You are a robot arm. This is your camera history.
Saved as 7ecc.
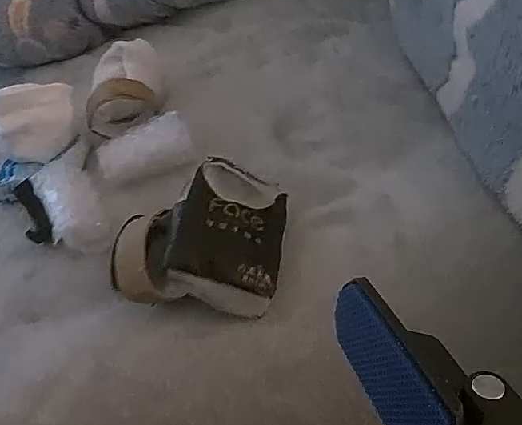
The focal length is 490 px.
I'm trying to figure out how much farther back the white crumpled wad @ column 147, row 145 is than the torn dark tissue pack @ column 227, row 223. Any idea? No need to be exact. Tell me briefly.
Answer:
Close to 6cm.
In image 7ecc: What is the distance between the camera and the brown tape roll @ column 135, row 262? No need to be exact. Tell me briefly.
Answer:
Close to 22cm.
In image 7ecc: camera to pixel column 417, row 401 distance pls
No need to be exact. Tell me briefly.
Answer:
Somewhere near 8cm.
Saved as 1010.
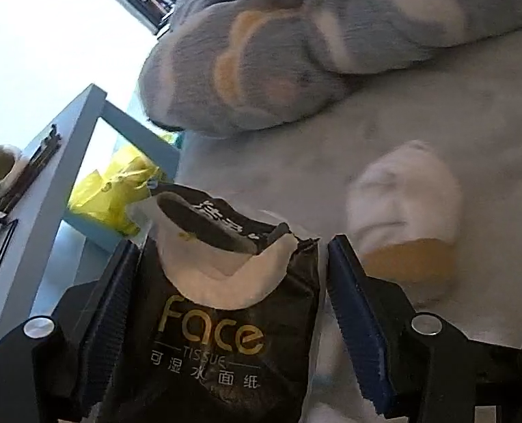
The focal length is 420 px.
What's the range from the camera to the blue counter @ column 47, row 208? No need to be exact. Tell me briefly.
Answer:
That's 65cm.
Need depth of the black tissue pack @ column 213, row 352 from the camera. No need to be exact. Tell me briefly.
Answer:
10cm.
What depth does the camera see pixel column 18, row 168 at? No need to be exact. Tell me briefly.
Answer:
Looks like 74cm.
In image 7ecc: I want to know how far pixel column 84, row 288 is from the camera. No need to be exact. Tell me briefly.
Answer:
Somewhere near 27cm.
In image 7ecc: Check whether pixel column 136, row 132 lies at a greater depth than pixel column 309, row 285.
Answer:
Yes.
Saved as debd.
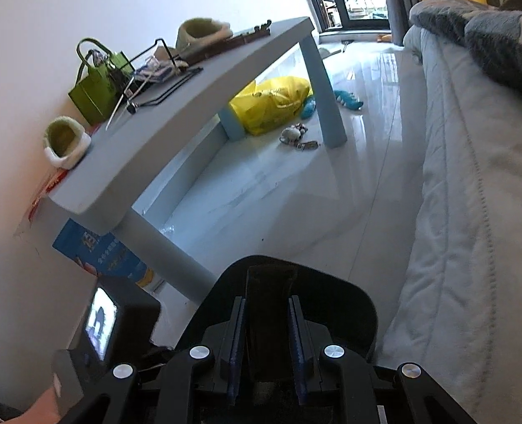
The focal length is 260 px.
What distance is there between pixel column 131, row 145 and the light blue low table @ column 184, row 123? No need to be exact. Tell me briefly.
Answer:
It's about 8cm.
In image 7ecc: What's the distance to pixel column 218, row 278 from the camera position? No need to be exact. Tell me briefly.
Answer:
I'd estimate 22cm.
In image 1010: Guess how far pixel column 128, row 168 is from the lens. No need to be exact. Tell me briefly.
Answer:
The camera is 129cm from pixel column 128, row 168.
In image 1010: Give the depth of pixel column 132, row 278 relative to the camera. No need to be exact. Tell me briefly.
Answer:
I'd estimate 11cm.
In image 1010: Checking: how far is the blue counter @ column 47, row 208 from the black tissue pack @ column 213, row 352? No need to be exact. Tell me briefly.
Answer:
The distance is about 66cm.
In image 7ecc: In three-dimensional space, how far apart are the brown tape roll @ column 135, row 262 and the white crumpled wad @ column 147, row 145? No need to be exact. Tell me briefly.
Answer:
roughly 10cm
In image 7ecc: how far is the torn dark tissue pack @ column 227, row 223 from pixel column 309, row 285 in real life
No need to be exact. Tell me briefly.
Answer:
That's roughly 5cm.
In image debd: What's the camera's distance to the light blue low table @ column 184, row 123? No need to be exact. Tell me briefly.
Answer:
Estimated at 32cm.
